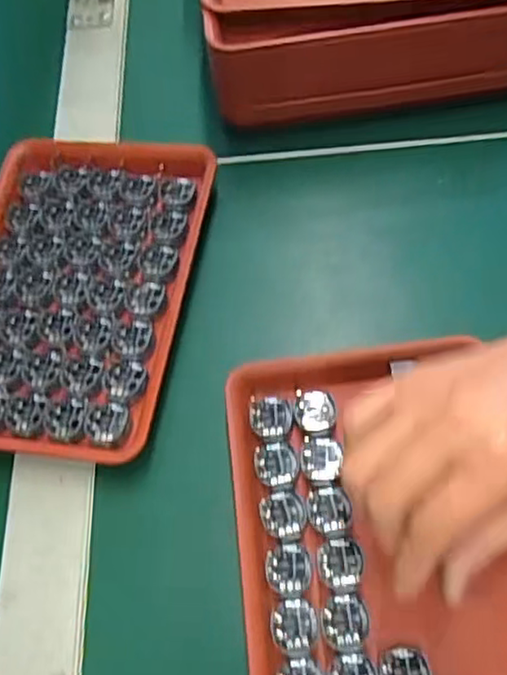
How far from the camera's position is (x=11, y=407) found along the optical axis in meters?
0.401

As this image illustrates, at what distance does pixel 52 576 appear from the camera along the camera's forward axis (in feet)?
1.157

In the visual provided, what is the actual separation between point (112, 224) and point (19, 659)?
0.283 meters

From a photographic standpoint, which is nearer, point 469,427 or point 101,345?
point 469,427

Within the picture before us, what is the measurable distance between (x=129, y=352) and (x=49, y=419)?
0.064 metres

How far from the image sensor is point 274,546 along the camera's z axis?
343 millimetres

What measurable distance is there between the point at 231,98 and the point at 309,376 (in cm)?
21.2

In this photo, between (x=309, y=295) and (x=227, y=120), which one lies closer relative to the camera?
(x=309, y=295)

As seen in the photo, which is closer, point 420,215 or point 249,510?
point 249,510

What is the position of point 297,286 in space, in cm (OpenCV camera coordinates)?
(2.9, -3.3, 43.9)

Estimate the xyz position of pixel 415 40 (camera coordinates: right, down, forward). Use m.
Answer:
(0.106, -0.192, 0.447)

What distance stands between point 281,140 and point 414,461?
310 mm

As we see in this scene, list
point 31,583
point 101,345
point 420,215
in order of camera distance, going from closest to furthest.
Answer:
point 31,583 < point 101,345 < point 420,215

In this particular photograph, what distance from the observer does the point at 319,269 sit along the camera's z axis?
0.442m

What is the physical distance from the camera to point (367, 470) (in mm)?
277

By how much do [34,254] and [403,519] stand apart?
0.317 meters

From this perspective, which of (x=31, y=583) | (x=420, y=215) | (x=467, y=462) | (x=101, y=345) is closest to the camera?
(x=467, y=462)

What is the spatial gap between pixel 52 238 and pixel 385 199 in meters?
0.234

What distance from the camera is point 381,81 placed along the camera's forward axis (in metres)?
0.470

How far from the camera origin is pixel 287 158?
1.631 feet

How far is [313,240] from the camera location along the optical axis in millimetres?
454

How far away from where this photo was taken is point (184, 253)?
1.469ft

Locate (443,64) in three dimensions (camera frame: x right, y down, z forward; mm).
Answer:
(130, -184, 465)
